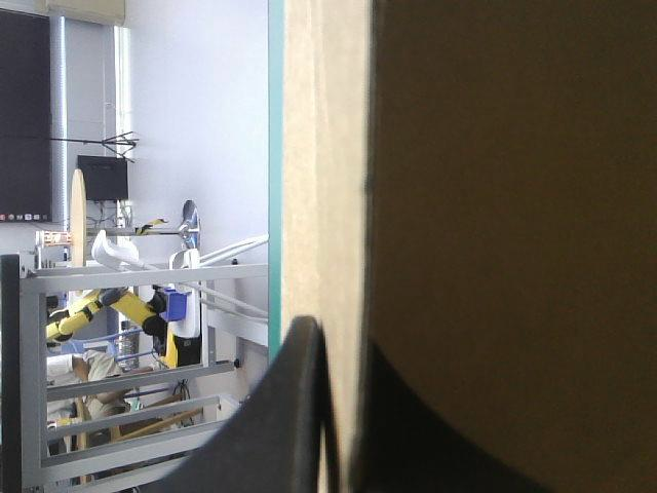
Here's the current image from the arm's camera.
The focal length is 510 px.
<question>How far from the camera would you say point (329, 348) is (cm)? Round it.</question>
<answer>About 11cm.</answer>
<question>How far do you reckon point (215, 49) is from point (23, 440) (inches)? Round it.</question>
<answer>Just about 78in.</answer>
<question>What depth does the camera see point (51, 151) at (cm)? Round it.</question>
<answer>Looks like 427cm.</answer>
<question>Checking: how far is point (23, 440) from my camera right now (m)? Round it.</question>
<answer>Roughly 1.16m from the viewpoint.</answer>
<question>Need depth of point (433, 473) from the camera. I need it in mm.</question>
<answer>Around 60mm.</answer>
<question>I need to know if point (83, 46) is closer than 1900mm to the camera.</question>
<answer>No</answer>
